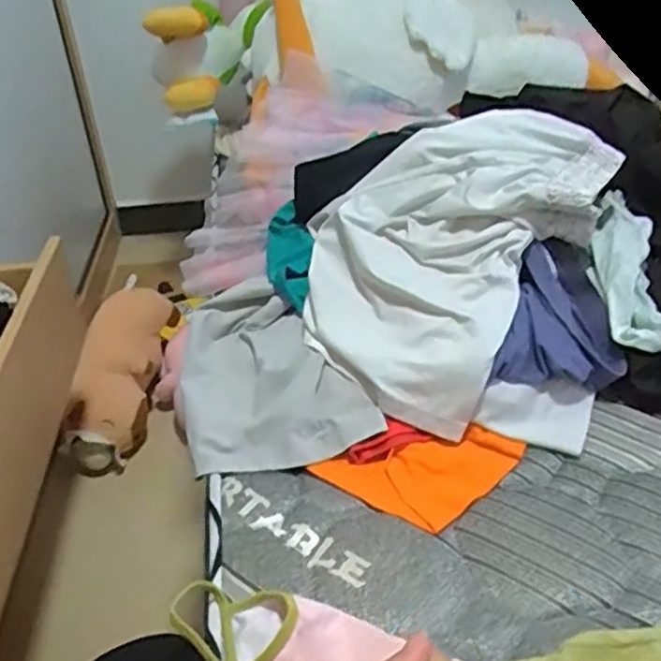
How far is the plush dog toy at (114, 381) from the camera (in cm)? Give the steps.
Endpoints: (143, 288), (90, 476)
True size: about 39.1 cm
Apparent size = sqrt((143 - 90)^2 + (476 - 288)^2) = 195 px
Focal length: about 700 px
Depth = focal length * true size / apparent size = 700 * 39.1 / 195 = 140.4 cm
